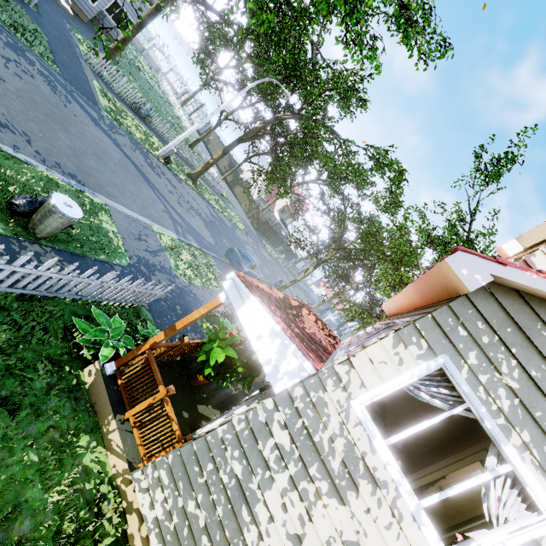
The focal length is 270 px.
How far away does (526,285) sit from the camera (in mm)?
3189

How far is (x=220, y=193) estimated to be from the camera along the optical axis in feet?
97.2

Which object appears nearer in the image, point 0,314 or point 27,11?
point 0,314

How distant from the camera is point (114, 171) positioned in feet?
36.4

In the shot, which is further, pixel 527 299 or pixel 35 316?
pixel 35 316

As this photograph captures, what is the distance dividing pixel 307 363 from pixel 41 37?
56.8 ft

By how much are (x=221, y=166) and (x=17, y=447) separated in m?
45.9

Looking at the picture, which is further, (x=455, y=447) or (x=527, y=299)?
(x=455, y=447)

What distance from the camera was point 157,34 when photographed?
54531mm

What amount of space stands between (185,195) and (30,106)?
32.5 ft

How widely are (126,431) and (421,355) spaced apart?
4.96 m

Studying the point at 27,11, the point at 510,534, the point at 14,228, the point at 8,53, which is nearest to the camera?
the point at 510,534

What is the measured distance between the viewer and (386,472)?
11.4ft

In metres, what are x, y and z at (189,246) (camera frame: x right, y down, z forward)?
(-4.23, -1.32, 13.90)

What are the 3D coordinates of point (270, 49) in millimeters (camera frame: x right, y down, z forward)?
(-173, -12909, 15797)

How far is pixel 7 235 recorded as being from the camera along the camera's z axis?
5344 millimetres

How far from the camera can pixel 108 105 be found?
573 inches

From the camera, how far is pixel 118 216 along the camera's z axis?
9469mm

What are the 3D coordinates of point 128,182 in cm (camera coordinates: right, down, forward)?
(-619, -389, 1170)

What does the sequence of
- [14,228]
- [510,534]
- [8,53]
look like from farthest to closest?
[8,53], [14,228], [510,534]

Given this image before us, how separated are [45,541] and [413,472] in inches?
253

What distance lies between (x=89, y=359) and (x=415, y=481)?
7.20m

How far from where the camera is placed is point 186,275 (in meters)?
11.4
